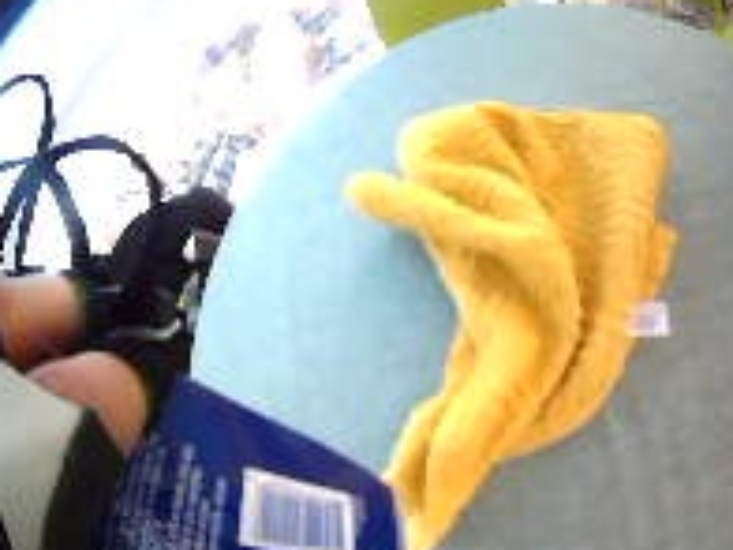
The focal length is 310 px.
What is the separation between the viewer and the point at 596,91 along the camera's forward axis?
194 mm

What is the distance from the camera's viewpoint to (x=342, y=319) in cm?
24.1

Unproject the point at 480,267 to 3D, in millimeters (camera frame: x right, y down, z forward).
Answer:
(63, -5, 163)

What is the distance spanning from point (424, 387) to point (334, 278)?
12.5 centimetres

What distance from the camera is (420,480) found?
0.139m

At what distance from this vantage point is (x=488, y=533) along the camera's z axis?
0.404ft

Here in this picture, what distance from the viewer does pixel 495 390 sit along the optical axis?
13.2cm

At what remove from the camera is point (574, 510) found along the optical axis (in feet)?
0.340

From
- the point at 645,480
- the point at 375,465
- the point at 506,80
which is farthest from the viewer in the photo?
the point at 506,80

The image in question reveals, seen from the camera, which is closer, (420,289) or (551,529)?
(551,529)

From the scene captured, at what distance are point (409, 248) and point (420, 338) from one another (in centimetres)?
6.9

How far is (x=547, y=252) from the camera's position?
134 mm

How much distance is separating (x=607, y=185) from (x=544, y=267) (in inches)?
2.97

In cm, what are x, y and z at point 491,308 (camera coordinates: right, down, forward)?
(6.6, 1.7, 15.1)

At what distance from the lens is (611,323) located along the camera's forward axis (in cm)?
12.0

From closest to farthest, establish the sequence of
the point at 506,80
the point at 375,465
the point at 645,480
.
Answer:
the point at 645,480 < the point at 375,465 < the point at 506,80

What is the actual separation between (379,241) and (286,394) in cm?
15.4

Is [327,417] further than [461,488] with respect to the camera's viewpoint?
Yes

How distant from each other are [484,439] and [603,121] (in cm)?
21.7

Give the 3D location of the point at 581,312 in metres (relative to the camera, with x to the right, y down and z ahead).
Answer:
(0.109, 0.017, 0.129)

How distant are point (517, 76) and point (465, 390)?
306 millimetres

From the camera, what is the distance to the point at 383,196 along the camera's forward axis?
0.192 m

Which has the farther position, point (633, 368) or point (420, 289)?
point (420, 289)
